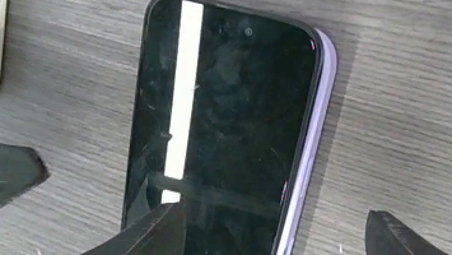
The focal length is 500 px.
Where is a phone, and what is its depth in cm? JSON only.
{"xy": [233, 88], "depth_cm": 19.3}
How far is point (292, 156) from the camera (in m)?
0.191
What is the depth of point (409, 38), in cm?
18.3
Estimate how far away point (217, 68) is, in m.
0.193
